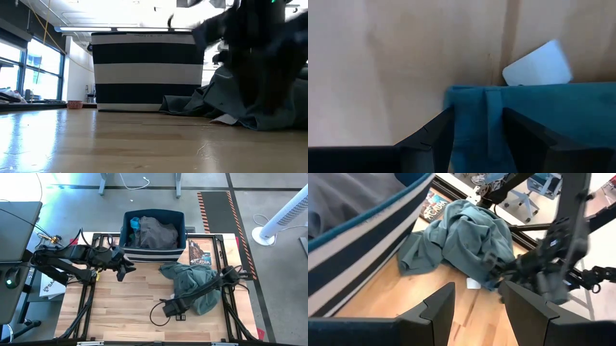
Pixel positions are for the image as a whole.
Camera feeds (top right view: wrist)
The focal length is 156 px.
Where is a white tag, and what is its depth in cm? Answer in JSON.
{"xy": [538, 65], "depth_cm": 11.6}
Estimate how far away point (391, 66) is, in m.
0.111
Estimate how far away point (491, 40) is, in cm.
11.2
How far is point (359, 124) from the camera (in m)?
0.125
